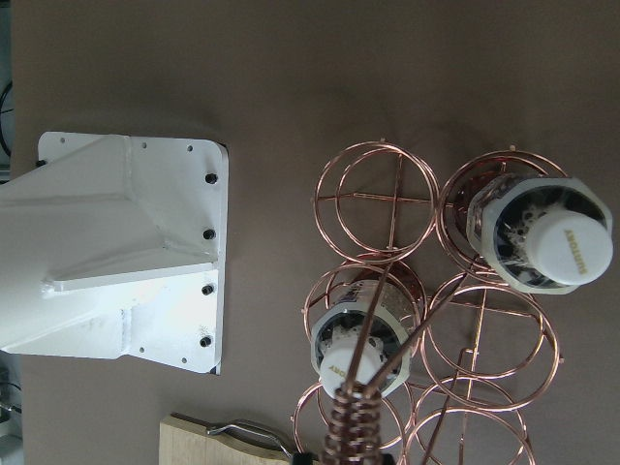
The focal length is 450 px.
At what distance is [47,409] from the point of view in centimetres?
62.1

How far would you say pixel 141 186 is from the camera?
509 mm

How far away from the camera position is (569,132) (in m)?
0.37

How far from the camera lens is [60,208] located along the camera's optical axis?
1.395 feet

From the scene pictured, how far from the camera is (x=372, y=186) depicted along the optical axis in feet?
1.41

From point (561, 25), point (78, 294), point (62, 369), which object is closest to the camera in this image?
point (561, 25)

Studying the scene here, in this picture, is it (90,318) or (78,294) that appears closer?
(78,294)

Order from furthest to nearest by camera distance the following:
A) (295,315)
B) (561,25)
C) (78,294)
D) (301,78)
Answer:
1. (295,315)
2. (301,78)
3. (78,294)
4. (561,25)

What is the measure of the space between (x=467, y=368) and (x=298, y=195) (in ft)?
0.76

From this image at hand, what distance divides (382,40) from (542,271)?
28.5 centimetres

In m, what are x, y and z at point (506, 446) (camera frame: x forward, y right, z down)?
(0.415, 0.181, 0.195)

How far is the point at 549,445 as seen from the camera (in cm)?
40.1

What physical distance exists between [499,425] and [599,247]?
281 millimetres

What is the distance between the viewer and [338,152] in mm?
436

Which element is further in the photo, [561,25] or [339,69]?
[339,69]

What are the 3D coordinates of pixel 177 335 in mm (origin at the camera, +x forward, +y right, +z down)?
(514, -151, 115)

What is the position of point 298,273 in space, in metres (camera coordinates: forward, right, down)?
(0.466, -0.012, 0.040)

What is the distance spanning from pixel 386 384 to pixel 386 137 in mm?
234

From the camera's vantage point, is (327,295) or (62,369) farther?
(62,369)

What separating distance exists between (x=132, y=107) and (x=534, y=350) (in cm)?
48.5

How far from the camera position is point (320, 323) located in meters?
0.29

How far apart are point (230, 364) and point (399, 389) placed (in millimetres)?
190

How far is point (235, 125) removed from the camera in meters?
0.47
